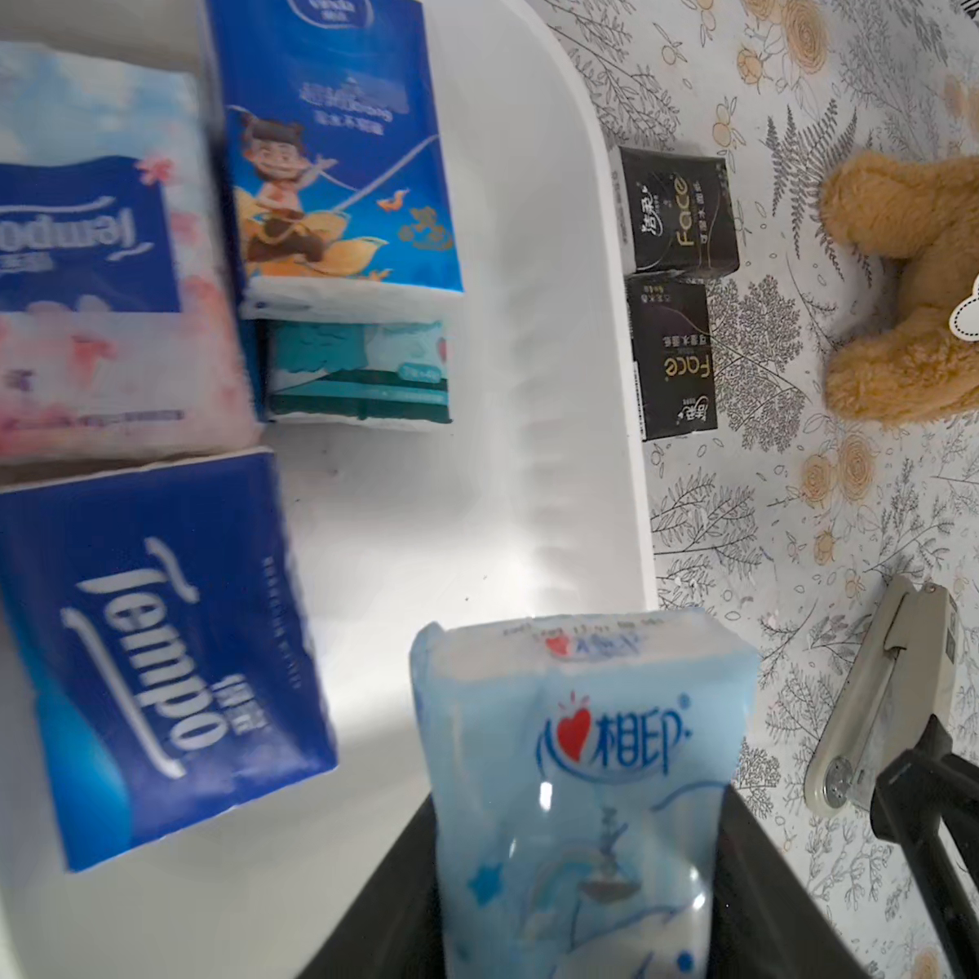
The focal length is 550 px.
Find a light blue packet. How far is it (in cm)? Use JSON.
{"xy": [580, 715], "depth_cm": 7.2}
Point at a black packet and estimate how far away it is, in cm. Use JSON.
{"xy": [672, 192], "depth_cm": 23.5}
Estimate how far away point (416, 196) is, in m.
0.14
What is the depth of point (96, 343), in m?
0.11
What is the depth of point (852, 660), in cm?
34.7
